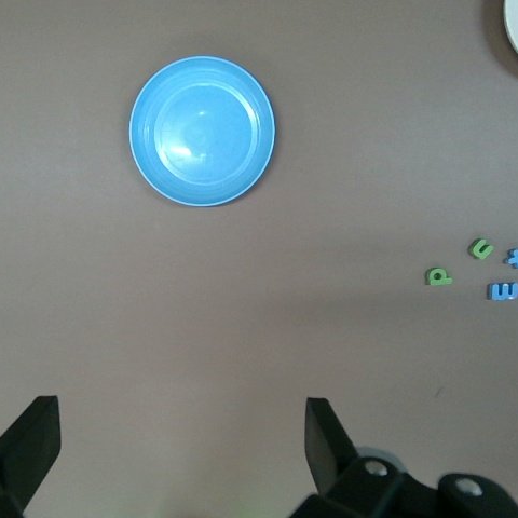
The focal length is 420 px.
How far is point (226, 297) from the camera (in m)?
0.628
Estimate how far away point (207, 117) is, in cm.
58.3
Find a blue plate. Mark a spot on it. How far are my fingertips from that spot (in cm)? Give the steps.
Where the fingertips would meet: at (182, 421), depth ≈ 16.4 cm
Blue plate: at (202, 130), depth ≈ 58.7 cm
Ahead = object depth − fingertip depth = 58.7 − 16.4 = 42.3 cm
Right of the fingertips ≈ 0.2 cm
Down from the fingertips ≈ -25.0 cm
Straight-line distance = √(ahead² + right² + down²) = √(42.3² + 0.2² + (-25.0)²) = 49.1 cm
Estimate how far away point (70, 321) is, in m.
0.647
